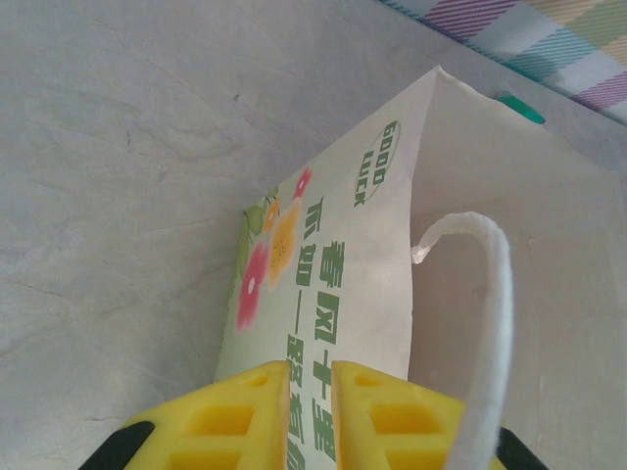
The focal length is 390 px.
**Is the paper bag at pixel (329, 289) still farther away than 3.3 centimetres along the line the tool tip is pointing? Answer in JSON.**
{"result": true}

